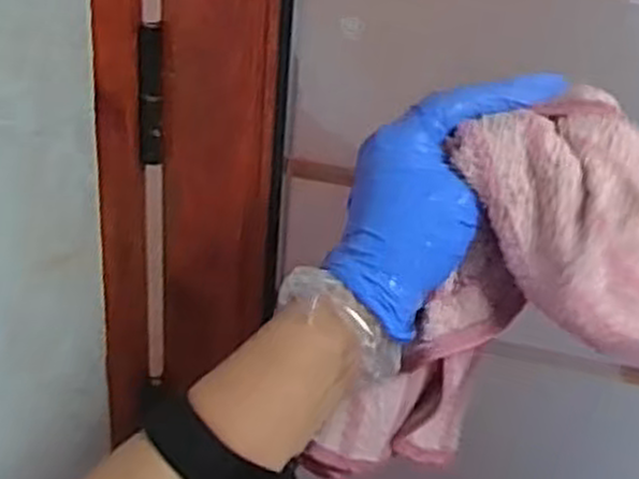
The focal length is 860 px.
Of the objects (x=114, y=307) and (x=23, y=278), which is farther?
(x=114, y=307)

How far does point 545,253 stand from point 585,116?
6.5 centimetres

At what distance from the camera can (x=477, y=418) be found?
2.926 feet

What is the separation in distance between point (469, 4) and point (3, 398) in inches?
20.53

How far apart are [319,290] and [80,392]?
1.191 feet

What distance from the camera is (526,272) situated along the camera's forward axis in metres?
0.384

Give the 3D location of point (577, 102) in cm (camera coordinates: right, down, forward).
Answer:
(11.8, -6.3, 38.9)

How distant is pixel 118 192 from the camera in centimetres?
65.0

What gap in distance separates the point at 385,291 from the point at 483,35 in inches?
19.40

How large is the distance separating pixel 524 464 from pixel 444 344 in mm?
518

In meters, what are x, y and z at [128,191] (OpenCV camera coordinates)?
(-0.144, -0.036, 0.653)

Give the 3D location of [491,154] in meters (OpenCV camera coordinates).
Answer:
(0.076, -0.038, 0.376)

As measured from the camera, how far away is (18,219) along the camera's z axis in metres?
0.561

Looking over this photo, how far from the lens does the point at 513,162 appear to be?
37.5 centimetres

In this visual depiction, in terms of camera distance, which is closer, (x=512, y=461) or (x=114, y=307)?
(x=114, y=307)

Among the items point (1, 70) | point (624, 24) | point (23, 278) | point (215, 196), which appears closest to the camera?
point (1, 70)

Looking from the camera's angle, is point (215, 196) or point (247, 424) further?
point (215, 196)

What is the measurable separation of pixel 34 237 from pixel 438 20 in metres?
0.419

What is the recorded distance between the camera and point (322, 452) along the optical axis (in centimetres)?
45.0

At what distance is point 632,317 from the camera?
362 mm

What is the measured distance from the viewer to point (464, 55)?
2.664ft

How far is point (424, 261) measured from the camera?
384 mm

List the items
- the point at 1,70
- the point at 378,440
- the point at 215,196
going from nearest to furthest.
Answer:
the point at 378,440 → the point at 1,70 → the point at 215,196
